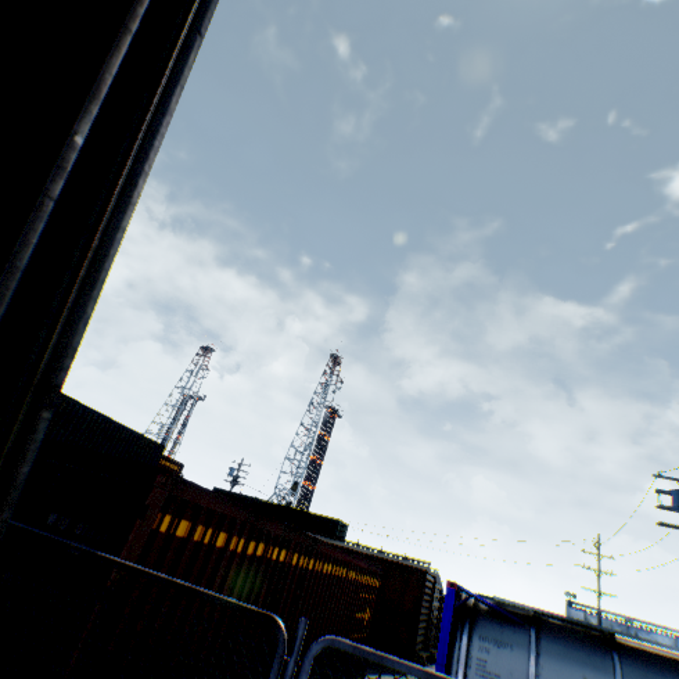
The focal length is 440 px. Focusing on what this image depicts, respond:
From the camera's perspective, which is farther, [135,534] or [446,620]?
[446,620]

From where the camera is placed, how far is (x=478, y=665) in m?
9.15

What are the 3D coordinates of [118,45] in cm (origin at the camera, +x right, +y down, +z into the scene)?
(-103, -138, 206)

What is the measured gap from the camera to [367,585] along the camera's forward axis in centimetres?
1307

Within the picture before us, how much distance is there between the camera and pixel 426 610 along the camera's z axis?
65.8 feet

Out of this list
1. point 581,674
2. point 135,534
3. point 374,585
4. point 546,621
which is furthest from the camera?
point 374,585

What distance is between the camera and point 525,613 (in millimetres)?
9842

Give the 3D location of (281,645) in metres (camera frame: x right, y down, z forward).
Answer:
(-0.41, 2.23, 3.45)

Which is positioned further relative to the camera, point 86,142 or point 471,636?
point 471,636

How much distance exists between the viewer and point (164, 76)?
1.99 metres

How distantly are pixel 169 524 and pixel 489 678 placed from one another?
7747 millimetres

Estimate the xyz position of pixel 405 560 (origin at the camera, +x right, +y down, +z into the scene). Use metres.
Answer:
(3.05, 9.86, 20.46)

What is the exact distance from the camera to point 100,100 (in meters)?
2.02

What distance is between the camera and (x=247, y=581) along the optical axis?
22.3 feet

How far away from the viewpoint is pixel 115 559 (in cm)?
417

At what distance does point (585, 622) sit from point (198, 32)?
11.5 meters

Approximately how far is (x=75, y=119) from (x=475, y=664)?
36.4 feet

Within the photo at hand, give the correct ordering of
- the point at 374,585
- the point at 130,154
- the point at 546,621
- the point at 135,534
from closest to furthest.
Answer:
the point at 130,154, the point at 135,534, the point at 546,621, the point at 374,585

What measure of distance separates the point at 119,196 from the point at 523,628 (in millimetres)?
11128

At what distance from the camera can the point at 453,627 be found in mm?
9735

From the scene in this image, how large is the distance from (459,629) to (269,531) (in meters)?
5.32

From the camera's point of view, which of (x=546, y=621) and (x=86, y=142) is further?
(x=546, y=621)

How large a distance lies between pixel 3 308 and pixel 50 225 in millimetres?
376
